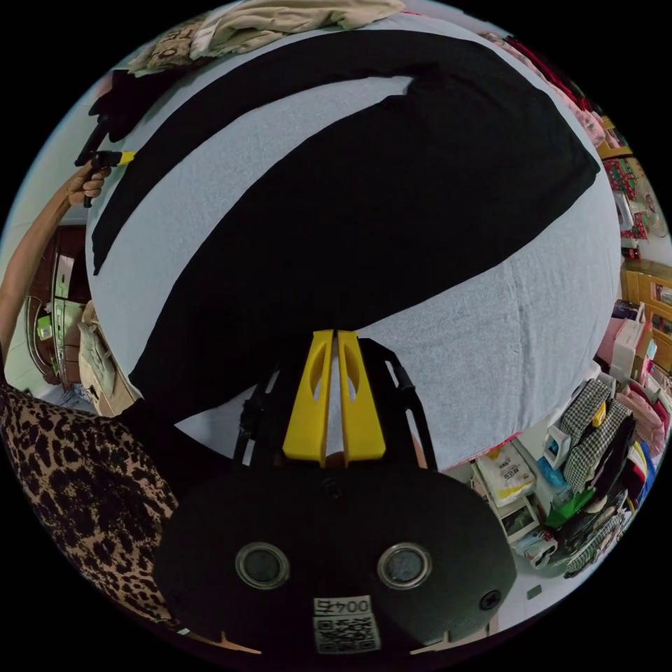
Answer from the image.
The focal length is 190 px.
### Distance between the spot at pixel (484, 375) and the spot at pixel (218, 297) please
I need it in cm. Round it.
roughly 37 centimeters

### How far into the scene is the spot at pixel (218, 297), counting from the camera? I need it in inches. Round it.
Close to 9 inches.

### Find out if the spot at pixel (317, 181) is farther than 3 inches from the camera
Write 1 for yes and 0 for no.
1

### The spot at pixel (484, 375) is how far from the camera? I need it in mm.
About 213 millimeters.

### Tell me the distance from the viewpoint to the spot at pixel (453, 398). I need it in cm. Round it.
Approximately 23 centimeters.

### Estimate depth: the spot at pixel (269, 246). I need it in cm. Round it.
The spot at pixel (269, 246) sits about 20 centimeters away.

